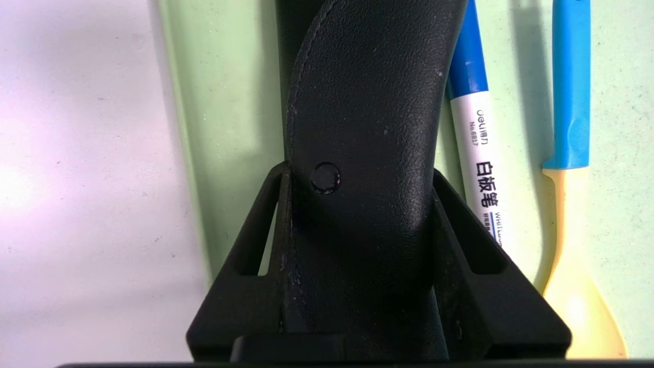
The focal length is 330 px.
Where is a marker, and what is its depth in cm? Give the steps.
Position in the image: (477, 139)
Edge pixels: (455, 133), (495, 126)
Size in pixels = sqrt((495 - 455)^2 + (133 - 126)^2) = 41 px
True size ≈ 1.6 cm
Distance from the camera = focal length * true size / size in pixels = 330 * 1.6 / 41 = 12.9 cm
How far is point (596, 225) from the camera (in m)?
0.157
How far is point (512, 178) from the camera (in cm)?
15.0
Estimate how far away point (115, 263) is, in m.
0.131
